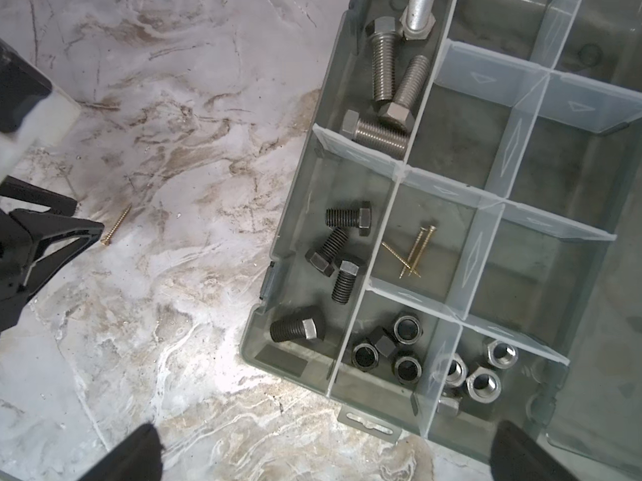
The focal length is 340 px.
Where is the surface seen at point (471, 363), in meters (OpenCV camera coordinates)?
(0.115, 0.088, 0.255)

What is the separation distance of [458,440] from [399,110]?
0.21m

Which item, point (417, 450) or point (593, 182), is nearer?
point (593, 182)

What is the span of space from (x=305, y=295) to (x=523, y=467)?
0.20m

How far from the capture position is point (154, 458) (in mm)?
91

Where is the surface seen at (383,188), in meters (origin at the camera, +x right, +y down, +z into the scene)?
(0.048, -0.037, 0.262)

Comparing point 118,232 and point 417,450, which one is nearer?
point 417,450

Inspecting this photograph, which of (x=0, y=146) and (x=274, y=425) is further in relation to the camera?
(x=274, y=425)

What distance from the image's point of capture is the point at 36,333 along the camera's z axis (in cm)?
30.8

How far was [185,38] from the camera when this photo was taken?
0.28 m

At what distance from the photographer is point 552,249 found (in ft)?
0.81

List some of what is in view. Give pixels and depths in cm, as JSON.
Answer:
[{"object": "organiser box", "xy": [295, 199], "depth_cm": 24.0}]

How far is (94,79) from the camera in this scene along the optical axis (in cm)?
29.6

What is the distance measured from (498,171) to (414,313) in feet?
0.37

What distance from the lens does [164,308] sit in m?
0.29

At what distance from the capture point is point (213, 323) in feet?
0.93

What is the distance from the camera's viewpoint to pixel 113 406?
11.75 inches

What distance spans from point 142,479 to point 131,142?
272mm
